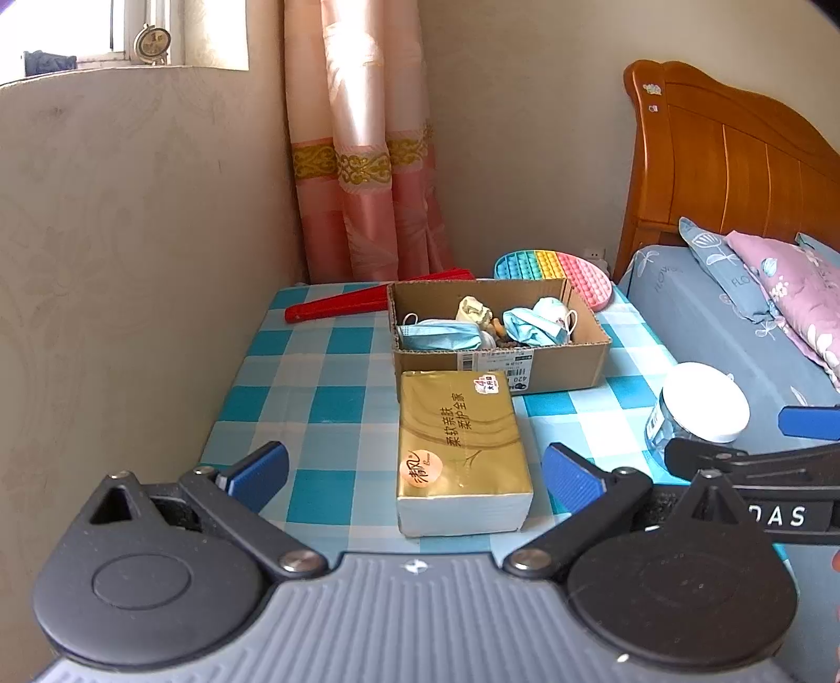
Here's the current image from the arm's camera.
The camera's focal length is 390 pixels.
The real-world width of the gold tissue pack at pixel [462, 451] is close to 9.0 centimeters.
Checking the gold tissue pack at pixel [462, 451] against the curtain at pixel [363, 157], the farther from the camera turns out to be the curtain.
